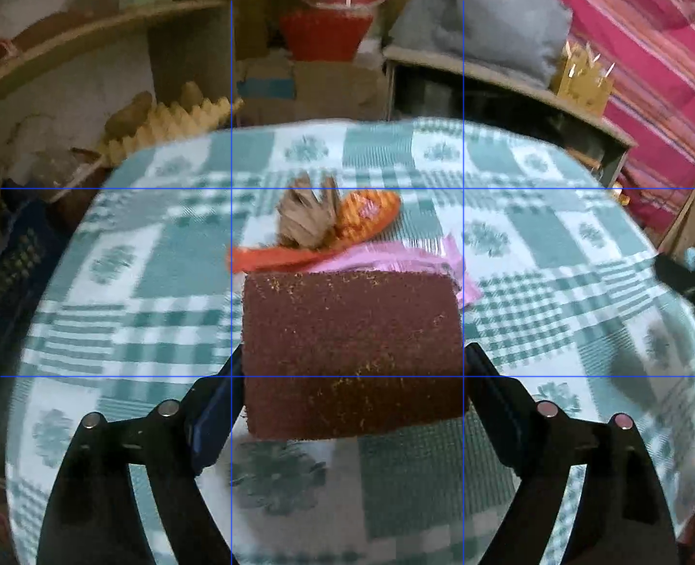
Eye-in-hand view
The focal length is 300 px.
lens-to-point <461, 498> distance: 11.4 centimetres
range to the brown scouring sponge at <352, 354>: 10.0 centimetres
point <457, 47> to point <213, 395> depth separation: 53.1 centimetres
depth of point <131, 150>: 42.6 centimetres
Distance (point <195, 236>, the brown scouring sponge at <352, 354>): 18.1 centimetres
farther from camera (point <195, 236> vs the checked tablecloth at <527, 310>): point <195, 236>
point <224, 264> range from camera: 20.3 centimetres
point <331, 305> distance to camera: 10.7 centimetres
